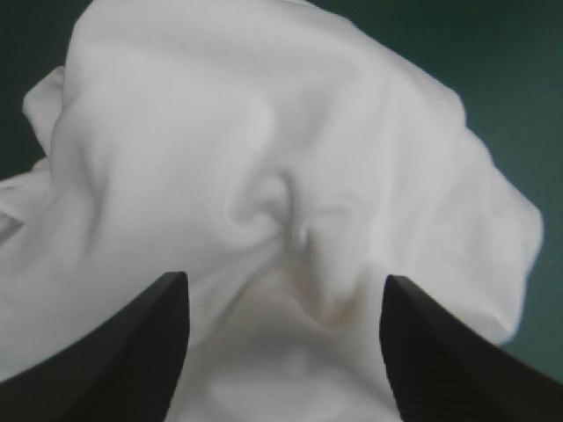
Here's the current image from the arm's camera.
Q1. Is the spot at pixel [19, 388] more than 3 cm from where the picture was taken? Return a boolean.
A1. true

Q2. What is the Euclidean distance between the spot at pixel [401, 360] and the spot at pixel [14, 60]? Use centimeters.
A2. 25.4 cm

Q3. What's the z-distance of the spot at pixel [401, 360] from the camera? Use centimeters.
A3. 10.5 cm

